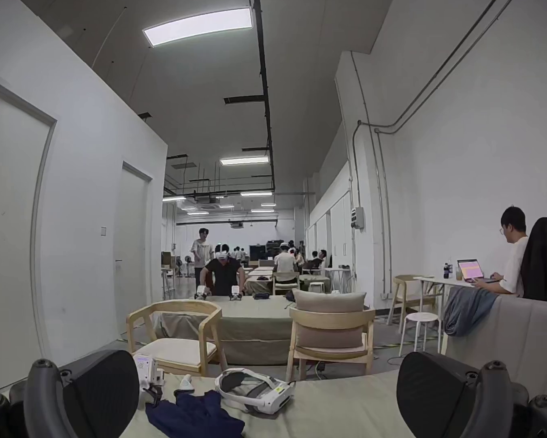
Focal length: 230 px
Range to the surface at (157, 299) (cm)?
Around 328.7 centimetres.

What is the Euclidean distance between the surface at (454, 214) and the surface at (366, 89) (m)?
Around 3.046 metres.

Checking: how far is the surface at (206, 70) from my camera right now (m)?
Around 4.630 metres.

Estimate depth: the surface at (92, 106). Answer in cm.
Around 184.8 centimetres.

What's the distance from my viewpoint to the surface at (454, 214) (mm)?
Around 2279 millimetres.

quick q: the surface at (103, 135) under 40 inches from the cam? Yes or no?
No.

